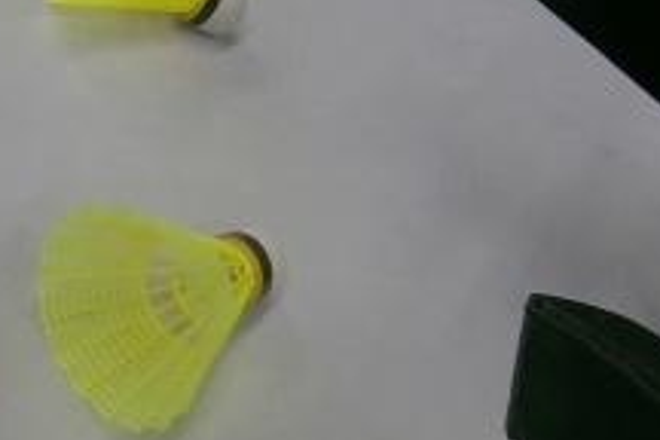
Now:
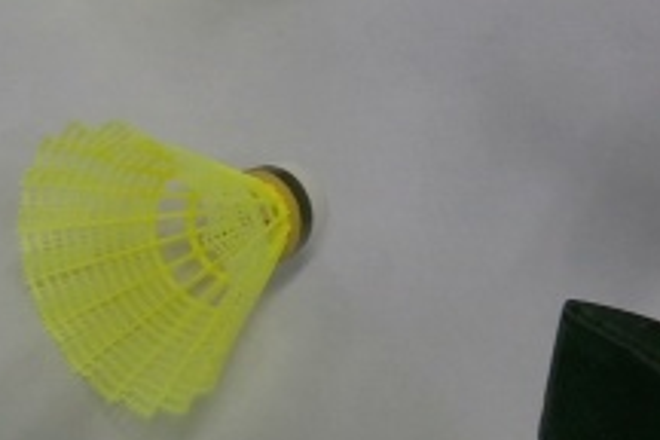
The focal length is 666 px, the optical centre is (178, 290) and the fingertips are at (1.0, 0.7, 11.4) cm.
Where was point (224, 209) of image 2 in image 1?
[200, 267]
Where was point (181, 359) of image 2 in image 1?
[164, 386]
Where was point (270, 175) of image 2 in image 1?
[237, 239]
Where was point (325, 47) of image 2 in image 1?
[291, 128]
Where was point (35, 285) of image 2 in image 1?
[48, 324]
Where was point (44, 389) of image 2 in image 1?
[53, 409]
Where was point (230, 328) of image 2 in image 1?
[204, 363]
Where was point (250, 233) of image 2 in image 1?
[220, 287]
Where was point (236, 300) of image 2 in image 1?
[209, 340]
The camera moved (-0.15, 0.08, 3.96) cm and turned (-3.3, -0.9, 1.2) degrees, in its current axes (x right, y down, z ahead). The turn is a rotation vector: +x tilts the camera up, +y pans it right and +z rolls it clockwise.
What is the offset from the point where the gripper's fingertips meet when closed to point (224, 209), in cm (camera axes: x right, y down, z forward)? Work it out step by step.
In image 1: (200, 267)
Lens distortion: small
With the camera's turn undone = (200, 267) rotated by (3.3, 0.9, -1.2) degrees = (210, 228)
Shift in y = 228 − 209 = 19 px
Pixels from centre = 228 − 290 = -62 px
Depth = (focal length × move down − pixels from centre × move ahead) / shift = (666 × 0.08 − (-62) × 3.96) / 19 = (53.28 − (-245.52)) / 19 = 298.8 / 19 = 15.7 cm
Right of the camera = (x − centre x) × depth / focal length = (224 − 178) × 15.7 / 666 = 1.1 cm
Down from the camera = (y − centre y) × depth / focal length = (209 − 290) × 15.7 / 666 = -1.9 cm
Offset = (right, down, depth) − fingertips = (1.1, -1.9, 15.7) − (1.0, 0.7, 11.4) = (0.1, -2.6, 4.3) cm
Would the fingertips close on that exact spot? no
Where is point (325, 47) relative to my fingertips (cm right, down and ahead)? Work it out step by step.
In image 1: (291, 128)
Lens distortion: small
With the camera's turn undone = (291, 128) rotated by (3.3, 0.9, -1.2) degrees = (300, 84)
Shift in y = 84 − 47 = 37 px
Pixels from centre = 84 − 290 = -206 px
Depth = (focal length × move down − pixels from centre × move ahead) / shift = (666 × 0.08 − (-206) × 3.96) / 37 = (53.28 − (-815.76)) / 37 = 869.04 / 37 = 23.5 cm
Right of the camera = (x − centre x) × depth / focal length = (325 − 178) × 23.5 / 666 = 5.2 cm
Down from the camera = (y − centre y) × depth / focal length = (47 − 290) × 23.5 / 666 = -8.6 cm
Offset = (right, down, depth) − fingertips = (5.2, -8.6, 23.5) − (1.0, 0.7, 11.4) = (4.2, -9.3, 12.1) cm
Would the fingertips close on that exact spot? no
